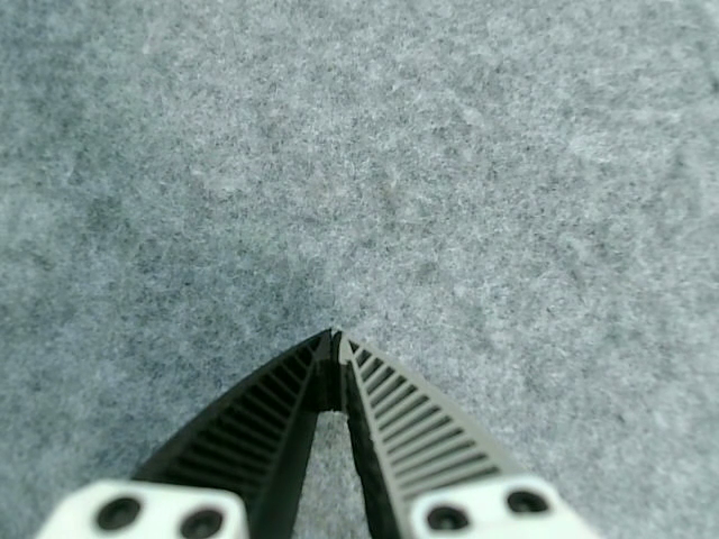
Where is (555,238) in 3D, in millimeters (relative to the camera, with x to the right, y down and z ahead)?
(60, -8, 149)

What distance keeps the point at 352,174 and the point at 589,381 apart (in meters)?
0.09

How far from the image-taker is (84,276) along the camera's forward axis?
5.39 inches

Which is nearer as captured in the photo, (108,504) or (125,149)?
(108,504)

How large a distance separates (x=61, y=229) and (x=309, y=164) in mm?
69

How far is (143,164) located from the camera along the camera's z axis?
5.53 inches

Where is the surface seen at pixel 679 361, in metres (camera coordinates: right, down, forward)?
(0.095, 0.028, 0.149)

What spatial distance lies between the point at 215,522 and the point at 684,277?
0.14 metres

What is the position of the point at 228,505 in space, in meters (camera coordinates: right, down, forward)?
(-0.017, 0.034, 0.072)

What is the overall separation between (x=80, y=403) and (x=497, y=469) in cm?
10.8

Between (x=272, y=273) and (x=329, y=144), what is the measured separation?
4.0 cm

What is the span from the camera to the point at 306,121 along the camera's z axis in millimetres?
145

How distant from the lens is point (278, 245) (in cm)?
14.2

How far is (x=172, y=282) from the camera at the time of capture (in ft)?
0.46

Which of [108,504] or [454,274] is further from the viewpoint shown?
[454,274]

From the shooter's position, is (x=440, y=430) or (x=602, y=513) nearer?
(x=440, y=430)

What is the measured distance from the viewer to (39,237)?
5.37 inches

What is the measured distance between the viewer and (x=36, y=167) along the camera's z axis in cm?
13.8

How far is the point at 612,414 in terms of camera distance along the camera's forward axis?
147mm

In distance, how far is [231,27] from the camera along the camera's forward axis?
0.14 meters

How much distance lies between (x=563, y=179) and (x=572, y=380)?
0.191 ft
